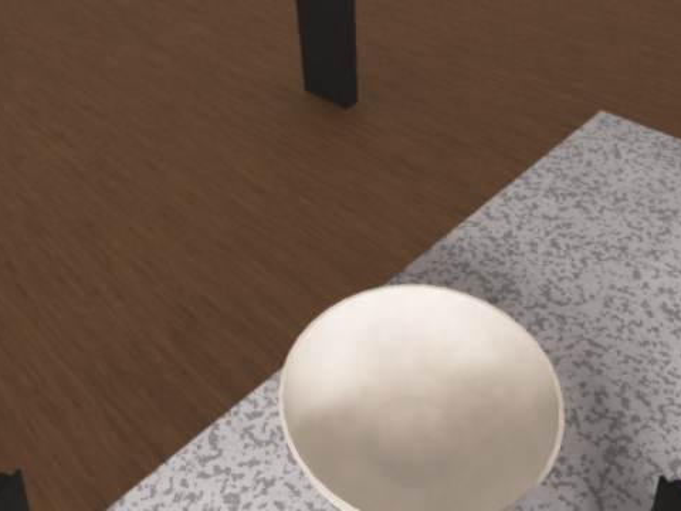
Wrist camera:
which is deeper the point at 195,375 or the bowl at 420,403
the point at 195,375
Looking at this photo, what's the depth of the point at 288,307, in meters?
1.731 meters
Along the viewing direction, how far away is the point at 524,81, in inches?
102.8 inches
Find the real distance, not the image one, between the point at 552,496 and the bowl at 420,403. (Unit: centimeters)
10.9 centimeters
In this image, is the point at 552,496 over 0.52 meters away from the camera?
no
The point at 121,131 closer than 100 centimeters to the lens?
no
